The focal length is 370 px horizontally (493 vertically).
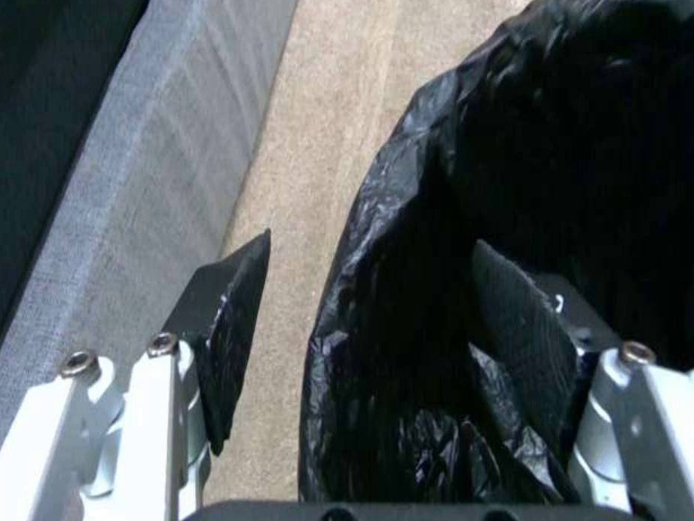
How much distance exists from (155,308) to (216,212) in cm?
10.7

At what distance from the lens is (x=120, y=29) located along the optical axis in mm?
300

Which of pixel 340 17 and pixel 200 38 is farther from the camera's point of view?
pixel 340 17

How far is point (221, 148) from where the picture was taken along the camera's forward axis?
0.39 meters

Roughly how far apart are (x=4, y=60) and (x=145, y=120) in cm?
8.8

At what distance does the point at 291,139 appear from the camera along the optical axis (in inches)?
19.03

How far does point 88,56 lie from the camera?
27.5cm

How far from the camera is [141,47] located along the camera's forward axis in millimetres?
311

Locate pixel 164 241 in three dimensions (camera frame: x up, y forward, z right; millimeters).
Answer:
(12, 327, -163)

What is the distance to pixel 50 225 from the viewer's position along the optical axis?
25.9 centimetres

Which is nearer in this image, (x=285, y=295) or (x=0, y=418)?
(x=0, y=418)

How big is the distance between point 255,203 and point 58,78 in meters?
0.23

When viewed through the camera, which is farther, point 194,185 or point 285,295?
point 285,295

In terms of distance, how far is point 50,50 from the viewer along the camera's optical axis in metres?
0.25

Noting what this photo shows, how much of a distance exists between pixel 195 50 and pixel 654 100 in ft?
1.10

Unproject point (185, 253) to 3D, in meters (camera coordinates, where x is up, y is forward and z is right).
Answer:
(0.005, 0.356, -0.157)

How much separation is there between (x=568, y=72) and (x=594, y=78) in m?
0.01

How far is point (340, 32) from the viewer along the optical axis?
1.765 feet

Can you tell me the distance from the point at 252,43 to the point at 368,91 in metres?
0.15

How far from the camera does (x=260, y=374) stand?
0.39m

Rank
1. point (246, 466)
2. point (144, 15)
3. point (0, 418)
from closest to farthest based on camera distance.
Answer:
1. point (0, 418)
2. point (144, 15)
3. point (246, 466)

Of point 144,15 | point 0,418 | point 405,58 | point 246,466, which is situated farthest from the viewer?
point 405,58

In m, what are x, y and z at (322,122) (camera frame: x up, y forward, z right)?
(0.136, 0.488, -0.033)
